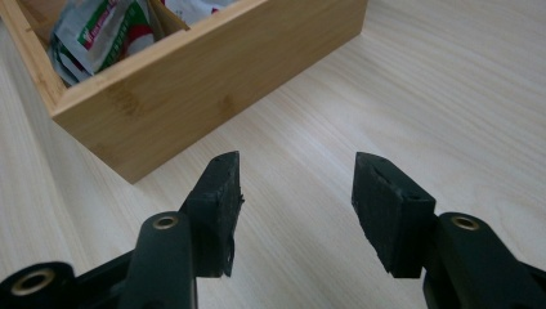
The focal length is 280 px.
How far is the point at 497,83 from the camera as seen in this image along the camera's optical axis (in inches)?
8.36

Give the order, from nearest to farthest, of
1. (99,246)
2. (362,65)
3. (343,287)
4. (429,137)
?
(343,287)
(99,246)
(429,137)
(362,65)

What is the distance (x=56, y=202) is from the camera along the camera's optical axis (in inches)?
7.36

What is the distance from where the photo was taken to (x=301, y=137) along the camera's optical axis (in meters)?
0.200

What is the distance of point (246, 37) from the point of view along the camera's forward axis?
0.171 meters

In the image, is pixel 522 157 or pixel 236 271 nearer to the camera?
pixel 236 271

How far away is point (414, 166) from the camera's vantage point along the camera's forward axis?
0.594ft

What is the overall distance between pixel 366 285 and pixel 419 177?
7.6 centimetres

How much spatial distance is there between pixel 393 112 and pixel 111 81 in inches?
7.13

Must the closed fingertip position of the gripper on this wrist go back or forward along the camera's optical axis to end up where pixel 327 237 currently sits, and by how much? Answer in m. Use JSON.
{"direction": "forward", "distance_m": 0.049}

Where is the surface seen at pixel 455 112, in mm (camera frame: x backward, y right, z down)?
(-201, 132, -30)

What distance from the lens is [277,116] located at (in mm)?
211

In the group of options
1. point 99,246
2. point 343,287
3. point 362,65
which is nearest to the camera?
point 343,287

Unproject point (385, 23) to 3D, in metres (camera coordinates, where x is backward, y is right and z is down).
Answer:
(-0.258, 0.105, -0.121)

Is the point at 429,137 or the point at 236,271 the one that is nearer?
the point at 236,271

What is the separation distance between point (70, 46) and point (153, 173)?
8.8 cm

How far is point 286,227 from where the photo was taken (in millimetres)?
167

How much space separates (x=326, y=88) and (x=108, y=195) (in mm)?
176

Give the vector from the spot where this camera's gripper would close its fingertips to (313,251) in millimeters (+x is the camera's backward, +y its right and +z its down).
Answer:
(-46, 14, 49)

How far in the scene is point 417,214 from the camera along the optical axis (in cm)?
6.8

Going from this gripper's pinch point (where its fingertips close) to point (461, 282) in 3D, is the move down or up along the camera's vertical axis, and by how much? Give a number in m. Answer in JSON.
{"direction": "down", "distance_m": 0.018}

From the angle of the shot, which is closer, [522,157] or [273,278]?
[273,278]

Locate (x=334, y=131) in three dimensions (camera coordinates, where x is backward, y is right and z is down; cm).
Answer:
(-20.0, 4.4, -1.6)

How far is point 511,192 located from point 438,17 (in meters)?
0.176

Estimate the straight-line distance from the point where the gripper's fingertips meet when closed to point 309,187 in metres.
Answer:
0.070

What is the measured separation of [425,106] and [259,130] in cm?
12.4

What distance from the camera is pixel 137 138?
0.548 feet
